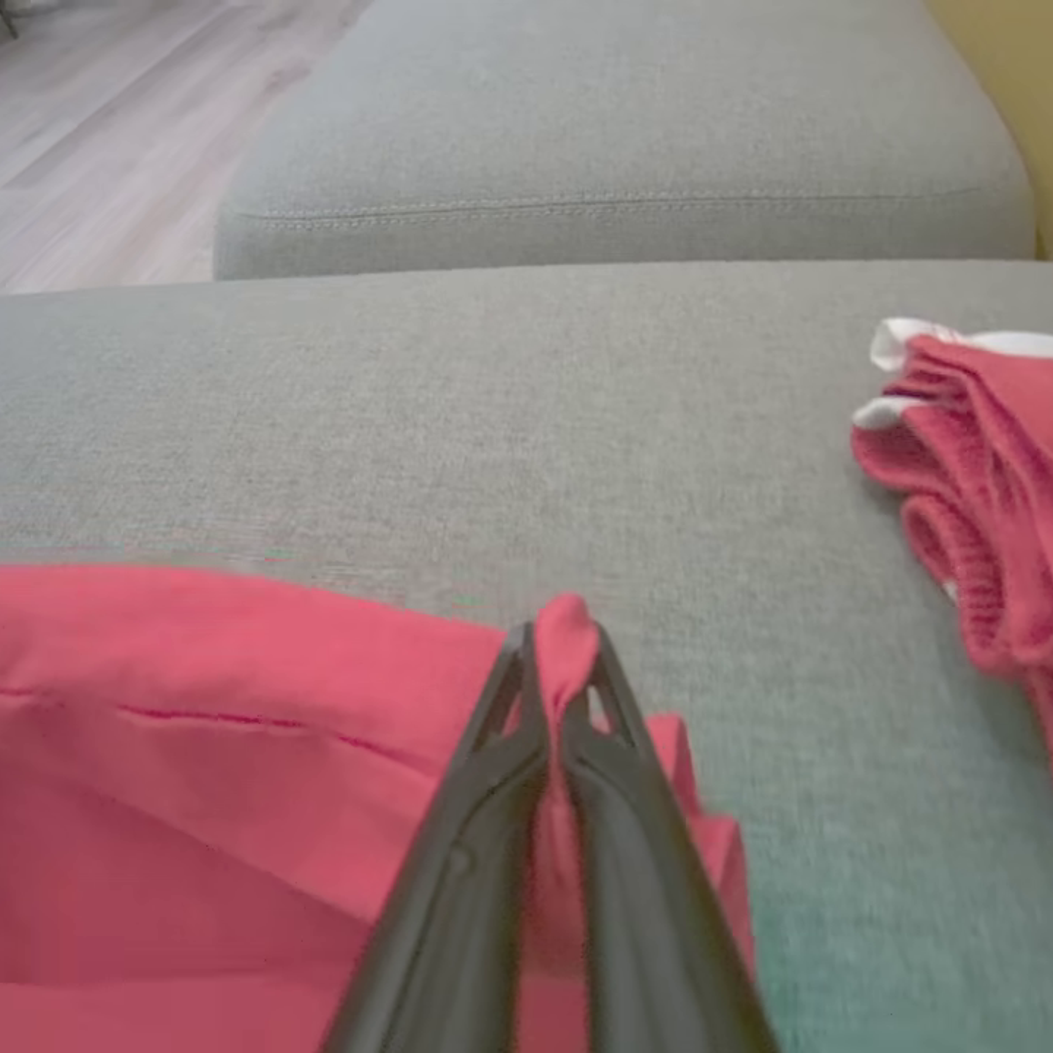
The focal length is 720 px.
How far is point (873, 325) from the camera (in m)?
0.266
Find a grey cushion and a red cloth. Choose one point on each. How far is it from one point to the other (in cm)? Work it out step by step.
Grey cushion: at (509, 129), depth ≈ 45.6 cm
Red cloth: at (22, 794), depth ≈ 14.8 cm
Offset across the image ≈ 34.6 cm
Depth offset = 45.6 - 14.8 = 30.8 cm
Straight-line distance = sqrt(offset across the image^2 + depth offset^2) = sqrt(34.6^2 + 30.8^2) = 46.3 cm
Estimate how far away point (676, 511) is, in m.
0.206
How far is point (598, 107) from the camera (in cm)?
45.4
